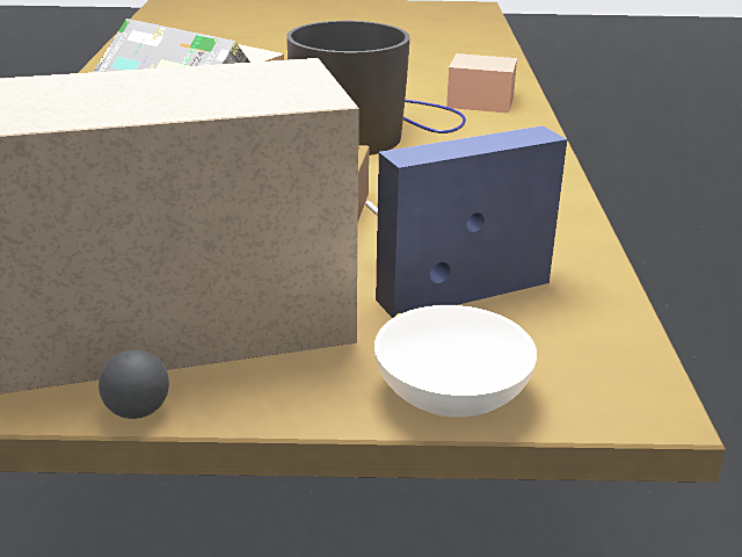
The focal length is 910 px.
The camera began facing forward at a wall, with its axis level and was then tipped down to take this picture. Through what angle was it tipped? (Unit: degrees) approx. 29 degrees
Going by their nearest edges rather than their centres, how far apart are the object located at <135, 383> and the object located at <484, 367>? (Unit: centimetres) approx. 13.1 centimetres
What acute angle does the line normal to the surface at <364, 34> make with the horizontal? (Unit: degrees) approx. 1 degree
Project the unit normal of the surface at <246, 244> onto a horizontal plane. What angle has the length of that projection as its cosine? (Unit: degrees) approx. 0 degrees
